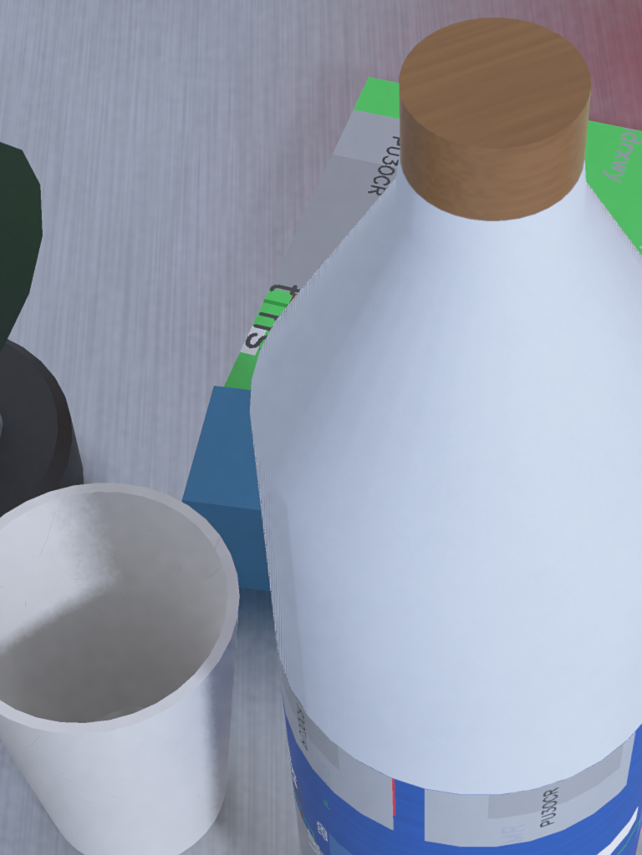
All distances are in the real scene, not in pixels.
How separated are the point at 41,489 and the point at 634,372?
12.03 inches

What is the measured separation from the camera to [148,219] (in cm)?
72.0

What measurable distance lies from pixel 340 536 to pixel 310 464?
0.014 metres

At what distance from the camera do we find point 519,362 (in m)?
0.322

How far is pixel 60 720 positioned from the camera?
0.574m

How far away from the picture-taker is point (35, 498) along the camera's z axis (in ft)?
1.705

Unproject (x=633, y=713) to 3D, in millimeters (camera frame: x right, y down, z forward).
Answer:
(64, 59, 399)

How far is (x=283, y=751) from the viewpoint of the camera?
22.94 inches

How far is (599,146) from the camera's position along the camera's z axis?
69.8cm

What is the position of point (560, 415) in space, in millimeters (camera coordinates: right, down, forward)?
(40, -2, 327)

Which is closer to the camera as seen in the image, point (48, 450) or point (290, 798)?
point (290, 798)

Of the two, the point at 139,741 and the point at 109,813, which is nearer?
the point at 139,741

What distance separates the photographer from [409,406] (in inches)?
12.95

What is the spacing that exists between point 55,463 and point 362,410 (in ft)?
0.951

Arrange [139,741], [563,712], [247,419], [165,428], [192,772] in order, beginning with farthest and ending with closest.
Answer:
[165,428] → [247,419] → [192,772] → [139,741] → [563,712]

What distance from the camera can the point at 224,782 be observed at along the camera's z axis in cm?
56.4

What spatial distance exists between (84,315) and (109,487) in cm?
18.2

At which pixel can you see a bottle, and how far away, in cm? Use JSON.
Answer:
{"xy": [464, 481], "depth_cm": 33.1}
